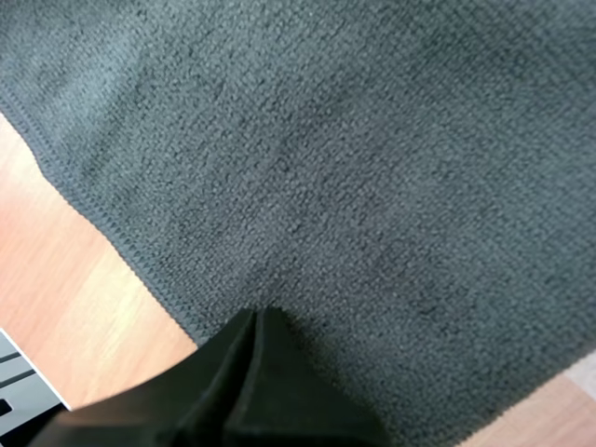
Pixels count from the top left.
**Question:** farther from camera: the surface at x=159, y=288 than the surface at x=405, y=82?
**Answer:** Yes.

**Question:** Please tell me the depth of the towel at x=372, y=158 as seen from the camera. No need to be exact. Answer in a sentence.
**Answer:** It's 10 centimeters away.

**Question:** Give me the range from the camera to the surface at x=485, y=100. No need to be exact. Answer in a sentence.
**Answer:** It's 9 centimeters away.

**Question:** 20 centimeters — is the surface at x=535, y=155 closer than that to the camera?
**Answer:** Yes.

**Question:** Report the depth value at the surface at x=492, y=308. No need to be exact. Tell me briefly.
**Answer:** Roughly 9 centimeters.

